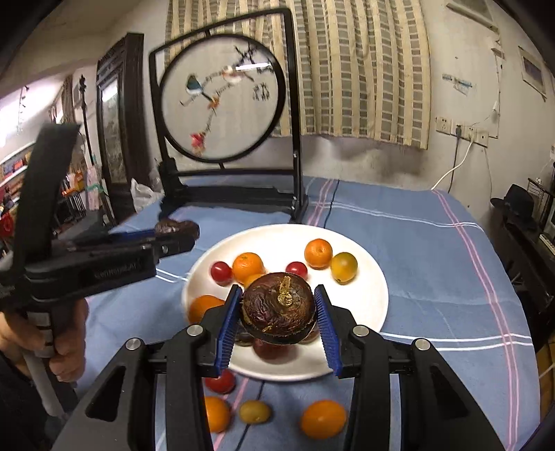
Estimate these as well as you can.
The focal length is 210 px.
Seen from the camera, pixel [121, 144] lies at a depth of 1.15m.
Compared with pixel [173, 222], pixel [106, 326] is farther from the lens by 0.04m.
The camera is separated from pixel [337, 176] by 1.07m.
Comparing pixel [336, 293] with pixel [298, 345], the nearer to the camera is pixel [298, 345].
